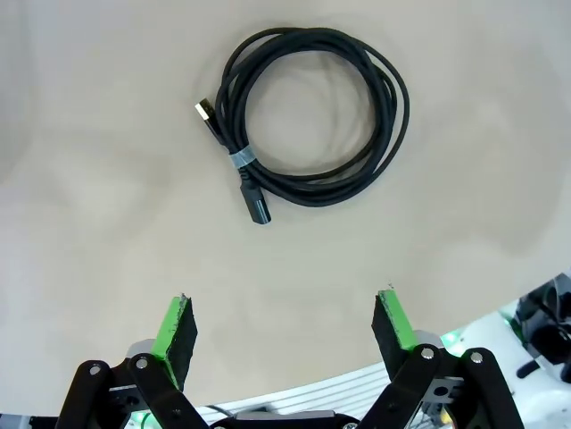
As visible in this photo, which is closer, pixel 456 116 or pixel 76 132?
pixel 76 132

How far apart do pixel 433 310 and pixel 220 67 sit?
0.332 meters

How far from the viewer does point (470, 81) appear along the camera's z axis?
244 millimetres

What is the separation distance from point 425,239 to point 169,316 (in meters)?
0.256

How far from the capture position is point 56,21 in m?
0.163

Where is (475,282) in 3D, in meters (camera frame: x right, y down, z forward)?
(0.231, 0.076, 0.340)

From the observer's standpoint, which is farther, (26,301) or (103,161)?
(26,301)

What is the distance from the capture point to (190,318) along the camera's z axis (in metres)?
0.133

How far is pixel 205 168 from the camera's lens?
23.2 centimetres

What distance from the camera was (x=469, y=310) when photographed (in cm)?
35.9

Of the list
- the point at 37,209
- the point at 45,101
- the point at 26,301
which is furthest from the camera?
the point at 26,301

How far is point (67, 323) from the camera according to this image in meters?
0.256

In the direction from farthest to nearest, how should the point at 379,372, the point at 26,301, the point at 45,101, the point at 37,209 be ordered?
the point at 379,372
the point at 26,301
the point at 37,209
the point at 45,101

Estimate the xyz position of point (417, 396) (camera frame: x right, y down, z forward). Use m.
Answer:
(0.037, 0.049, 0.076)

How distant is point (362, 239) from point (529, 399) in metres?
0.493

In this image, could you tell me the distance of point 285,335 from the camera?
12.11 inches

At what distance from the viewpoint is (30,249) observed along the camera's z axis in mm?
223

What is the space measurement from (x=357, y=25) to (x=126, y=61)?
6.75 inches

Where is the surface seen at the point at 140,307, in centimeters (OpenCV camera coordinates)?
(-13.0, 7.8, 26.5)

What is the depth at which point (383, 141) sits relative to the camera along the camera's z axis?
23.8 centimetres

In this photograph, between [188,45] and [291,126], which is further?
[291,126]

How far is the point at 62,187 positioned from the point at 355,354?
33.7 cm

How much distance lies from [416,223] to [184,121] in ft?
0.725
